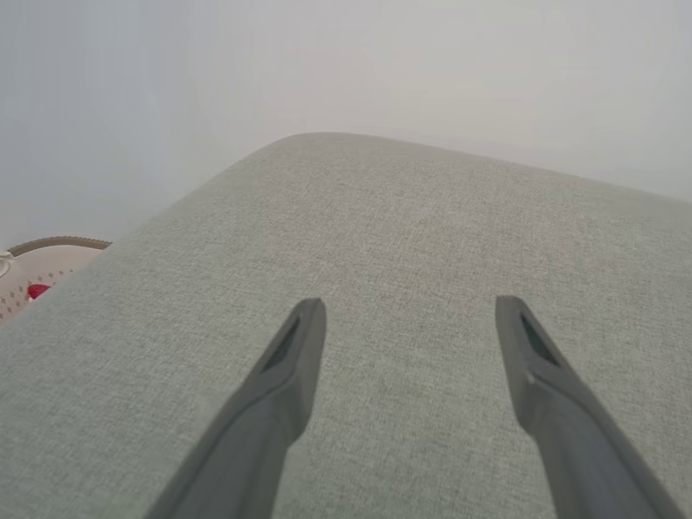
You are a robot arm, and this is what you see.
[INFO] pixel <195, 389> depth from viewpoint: 21 cm.
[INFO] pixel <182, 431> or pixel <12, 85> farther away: Pixel <12, 85>.
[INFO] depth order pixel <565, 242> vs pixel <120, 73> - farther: Pixel <120, 73>.
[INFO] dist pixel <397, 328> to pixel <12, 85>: 64 cm.
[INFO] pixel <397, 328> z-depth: 22 cm.
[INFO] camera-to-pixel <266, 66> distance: 64 cm.
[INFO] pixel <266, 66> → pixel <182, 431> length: 57 cm.
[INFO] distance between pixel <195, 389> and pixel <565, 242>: 23 cm.
